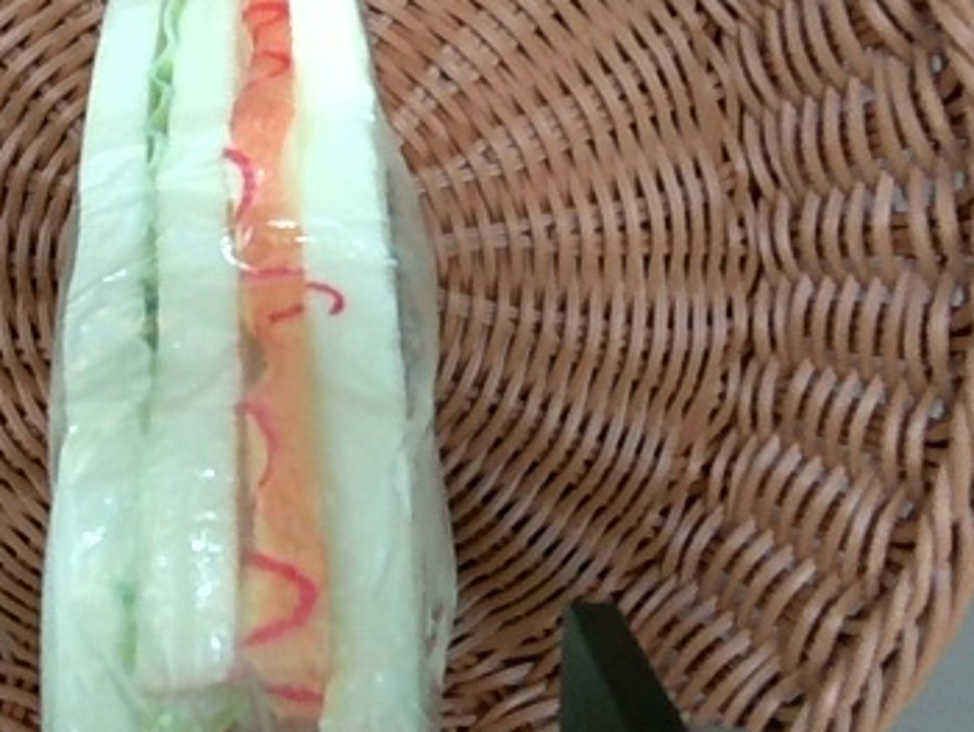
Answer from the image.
Vertically, in the tool's frame, how far is it from the tool tip's line to the sandwich at (243, 399)?
[A] 3.9 centimeters down [B] 3.9 centimeters up
[B]
Along the approach direction, how far is the reddish-brown wicker basket at (772, 148) past the fingertips?
[A] 7.0 centimeters [B] 12.7 centimeters
[A]
How big is the sideways gap from the hand to the reddish-brown wicker basket at (772, 148), and which way?
[A] 10.3 centimeters right [B] 10.3 centimeters left
[A]
